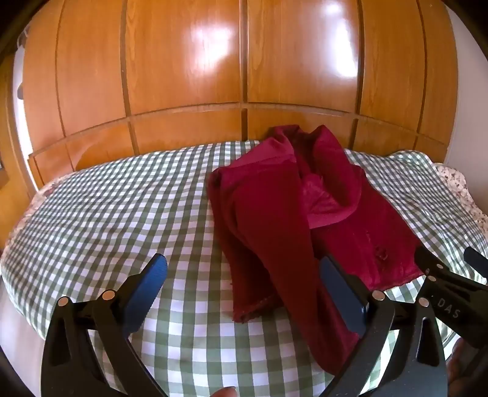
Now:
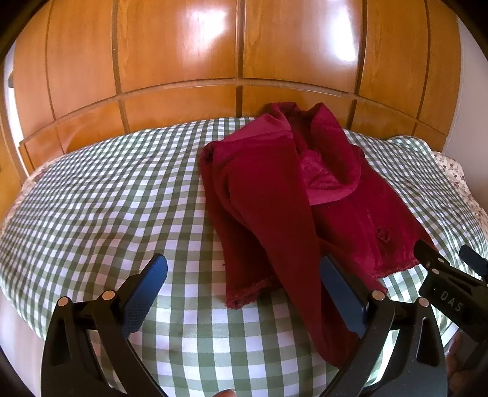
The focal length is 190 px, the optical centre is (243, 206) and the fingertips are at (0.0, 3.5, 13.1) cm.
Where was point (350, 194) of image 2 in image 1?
[350, 215]
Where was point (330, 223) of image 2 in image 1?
[329, 246]
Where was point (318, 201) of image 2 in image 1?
[318, 224]
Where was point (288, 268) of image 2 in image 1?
[287, 287]
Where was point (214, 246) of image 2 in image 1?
[223, 267]
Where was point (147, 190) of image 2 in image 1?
[158, 213]
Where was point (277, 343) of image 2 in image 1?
[279, 354]
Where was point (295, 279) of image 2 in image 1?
[294, 297]
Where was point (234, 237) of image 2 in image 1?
[241, 259]
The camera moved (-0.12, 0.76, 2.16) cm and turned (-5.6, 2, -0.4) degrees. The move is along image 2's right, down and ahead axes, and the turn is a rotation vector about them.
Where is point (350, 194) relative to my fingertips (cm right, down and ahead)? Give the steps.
Match in image 1: (350, 215)
Lens distortion: too large to triangulate
Depth by eye ≈ 27.3 cm
Right of the camera ≈ 17.5 cm
Down from the camera ≈ -2.0 cm
From the fingertips = (right, down, depth) − fingertips = (17.5, -2.0, 27.3) − (0.0, 3.5, 13.1) = (17.5, -5.5, 14.2) cm
Between the fingers? no
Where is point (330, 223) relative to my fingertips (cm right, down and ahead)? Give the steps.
Match in image 1: (329, 246)
Lens distortion: too large to triangulate
Depth by eye ≈ 21.3 cm
Right of the camera ≈ 10.6 cm
Down from the camera ≈ 2.1 cm
From the fingertips = (right, down, depth) − fingertips = (10.6, 2.1, 21.3) − (0.0, 3.5, 13.1) = (10.6, -1.4, 8.2) cm
Between the fingers? no
